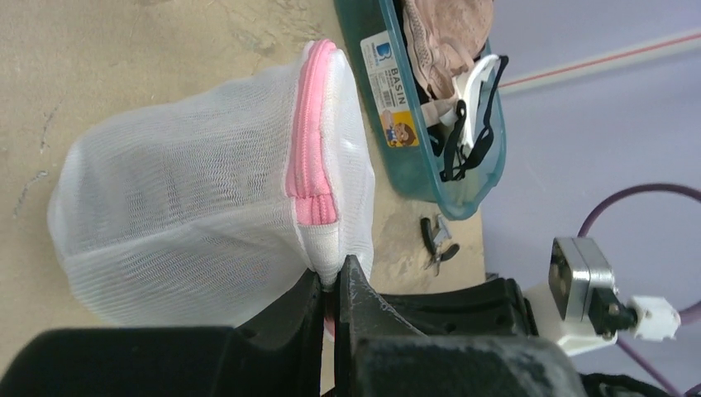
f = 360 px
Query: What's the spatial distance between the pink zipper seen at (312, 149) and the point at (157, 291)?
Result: My estimate is 9.0 cm.
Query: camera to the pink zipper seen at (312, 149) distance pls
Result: That's 12.0 cm.
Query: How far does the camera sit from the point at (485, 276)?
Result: Somewhere near 72.2 cm.
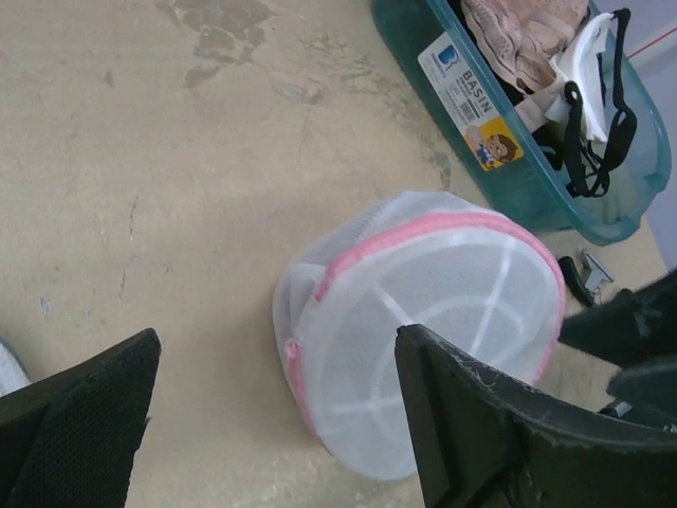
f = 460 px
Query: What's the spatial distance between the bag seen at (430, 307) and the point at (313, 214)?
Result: My estimate is 16.0 cm.
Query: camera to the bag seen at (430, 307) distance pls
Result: That's 21.8 cm.
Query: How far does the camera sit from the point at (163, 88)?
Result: Somewhere near 31.5 cm.
